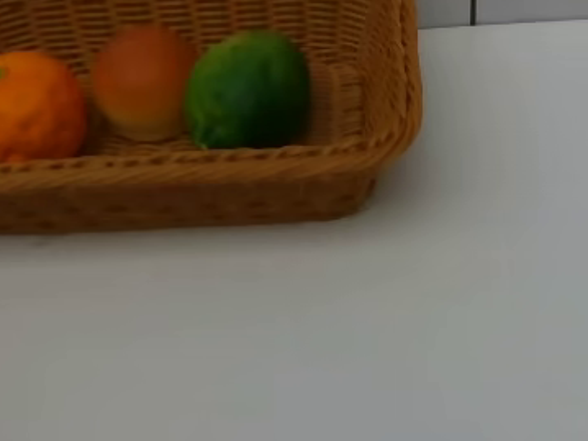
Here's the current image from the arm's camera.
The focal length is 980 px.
Relative to the camera, the spot at 488,399 sits at a depth of 17.6 inches.
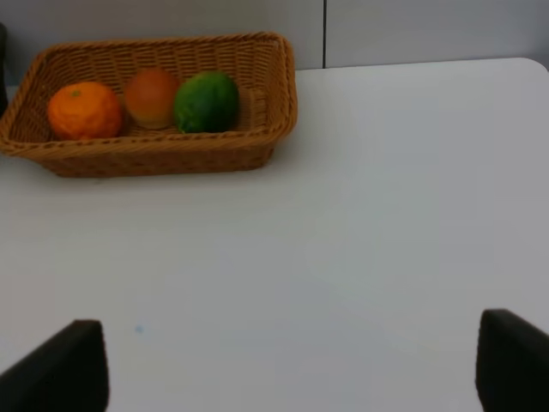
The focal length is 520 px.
Relative to the camera, the spot at 160,358 sits at a depth of 16.1 inches.
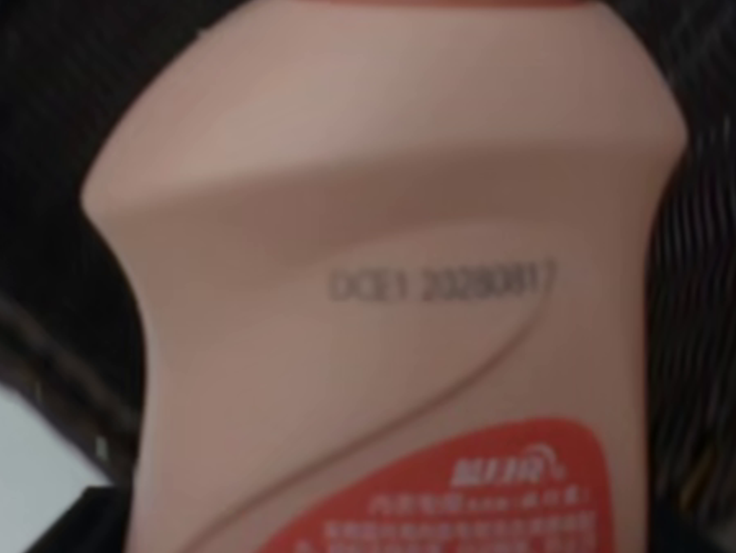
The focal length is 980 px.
Relative to the camera, the spot at 313,170 sits at a depth of 3.1 inches.
